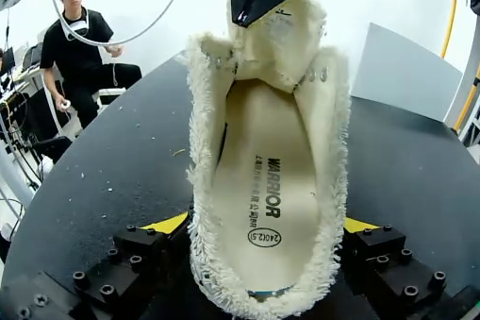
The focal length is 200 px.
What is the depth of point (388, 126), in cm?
25.7
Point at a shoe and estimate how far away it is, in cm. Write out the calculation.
Position in the image: (273, 242)
Edges: (192, 159), (346, 158)
Size in pixels = sqrt((346 - 192)**2 + (159 - 158)**2) = 154 px
True size ~ 7.3 cm
Depth = focal length * true size / size in pixels = 200 * 7.3 / 154 = 9.5 cm
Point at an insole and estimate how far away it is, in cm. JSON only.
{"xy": [265, 188], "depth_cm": 11.6}
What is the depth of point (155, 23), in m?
1.197
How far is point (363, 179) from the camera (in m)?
0.168
